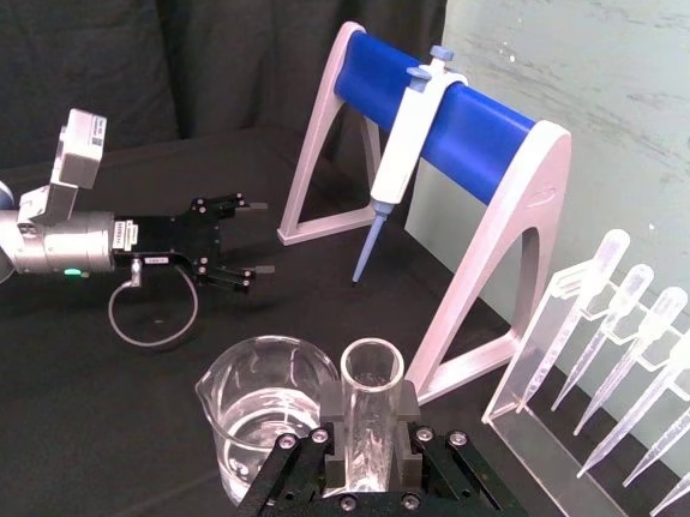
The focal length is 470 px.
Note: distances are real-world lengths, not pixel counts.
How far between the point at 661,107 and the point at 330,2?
52.7 cm

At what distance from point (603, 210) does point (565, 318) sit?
1.434 feet

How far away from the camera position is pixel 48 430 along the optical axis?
40.5 centimetres

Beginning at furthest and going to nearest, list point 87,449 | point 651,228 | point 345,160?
point 345,160
point 651,228
point 87,449

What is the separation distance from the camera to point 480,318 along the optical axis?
22.24 inches

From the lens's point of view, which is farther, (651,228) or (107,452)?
(651,228)

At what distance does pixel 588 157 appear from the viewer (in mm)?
713

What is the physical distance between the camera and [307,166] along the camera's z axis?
573 millimetres

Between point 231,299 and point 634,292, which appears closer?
point 634,292

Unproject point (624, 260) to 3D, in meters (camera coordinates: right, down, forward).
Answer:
(0.415, 0.003, 0.710)

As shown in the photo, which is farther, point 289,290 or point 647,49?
point 647,49

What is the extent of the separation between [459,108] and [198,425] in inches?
14.05

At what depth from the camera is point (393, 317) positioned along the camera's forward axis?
0.556 m

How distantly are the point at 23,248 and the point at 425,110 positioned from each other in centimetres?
35.8

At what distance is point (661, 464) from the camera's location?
44.2 cm

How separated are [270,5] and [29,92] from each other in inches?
15.61

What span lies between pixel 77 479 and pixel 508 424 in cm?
38.0

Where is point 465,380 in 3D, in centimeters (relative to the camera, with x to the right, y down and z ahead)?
(12.2, 12.4, 48.5)

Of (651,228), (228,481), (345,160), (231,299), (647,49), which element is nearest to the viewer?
(228,481)

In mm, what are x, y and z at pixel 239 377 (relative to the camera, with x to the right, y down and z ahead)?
(-82, 92, 366)

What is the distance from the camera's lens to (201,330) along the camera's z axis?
50.8cm

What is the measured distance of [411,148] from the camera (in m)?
0.406

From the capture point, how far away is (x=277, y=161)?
81.1 cm
